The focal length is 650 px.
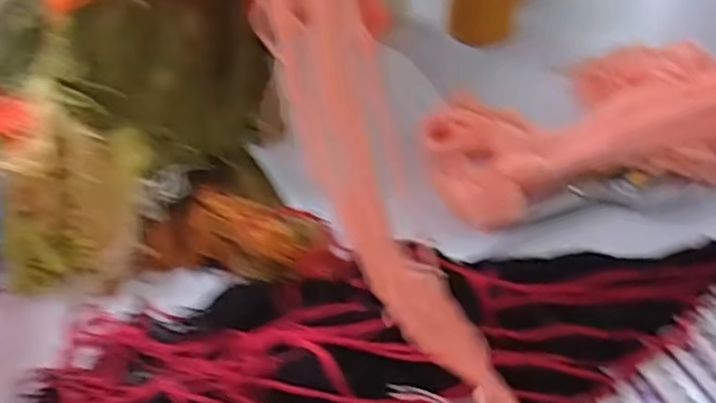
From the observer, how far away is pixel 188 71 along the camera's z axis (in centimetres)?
57.4

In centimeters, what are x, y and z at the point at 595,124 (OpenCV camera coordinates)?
(23.3, -7.5, 62.6)

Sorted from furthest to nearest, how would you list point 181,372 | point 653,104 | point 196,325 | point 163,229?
point 653,104 → point 163,229 → point 196,325 → point 181,372

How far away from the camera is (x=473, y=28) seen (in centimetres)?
75.3

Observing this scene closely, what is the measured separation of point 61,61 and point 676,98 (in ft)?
1.856

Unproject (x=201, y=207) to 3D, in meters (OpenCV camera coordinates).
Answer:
(-0.129, 0.006, 0.557)

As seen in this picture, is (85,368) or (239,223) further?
(239,223)

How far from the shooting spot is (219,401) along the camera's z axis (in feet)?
1.403

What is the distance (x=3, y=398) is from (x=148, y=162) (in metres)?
0.203

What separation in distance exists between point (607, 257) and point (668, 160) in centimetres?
12.6

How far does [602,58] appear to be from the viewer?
0.731 metres

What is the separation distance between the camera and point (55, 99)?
1.763ft

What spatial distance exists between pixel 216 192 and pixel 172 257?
0.066 m

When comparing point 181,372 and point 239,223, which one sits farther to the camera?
point 239,223

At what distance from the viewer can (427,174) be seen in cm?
59.7

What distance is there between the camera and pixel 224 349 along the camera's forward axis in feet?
1.511

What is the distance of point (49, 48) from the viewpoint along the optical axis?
1.854ft

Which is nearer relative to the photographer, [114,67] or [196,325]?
[196,325]

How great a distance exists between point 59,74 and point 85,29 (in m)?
0.043

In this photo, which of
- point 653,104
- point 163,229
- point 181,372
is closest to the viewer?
point 181,372

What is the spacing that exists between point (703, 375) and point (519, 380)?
0.141 meters

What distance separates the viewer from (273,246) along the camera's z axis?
1.733 ft

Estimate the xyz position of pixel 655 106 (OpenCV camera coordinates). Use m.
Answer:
(0.296, -0.094, 0.633)
